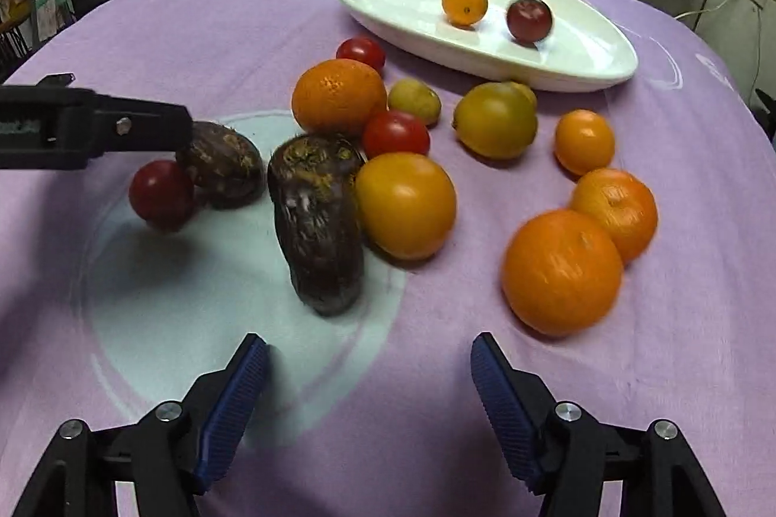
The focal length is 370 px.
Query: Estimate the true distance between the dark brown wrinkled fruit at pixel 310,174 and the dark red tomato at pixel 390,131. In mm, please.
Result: 51 millimeters
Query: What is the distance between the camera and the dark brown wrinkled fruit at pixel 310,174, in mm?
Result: 110 millimeters
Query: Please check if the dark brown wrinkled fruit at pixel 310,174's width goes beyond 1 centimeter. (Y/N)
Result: Y
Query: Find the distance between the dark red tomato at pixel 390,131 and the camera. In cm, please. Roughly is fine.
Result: 15 centimeters
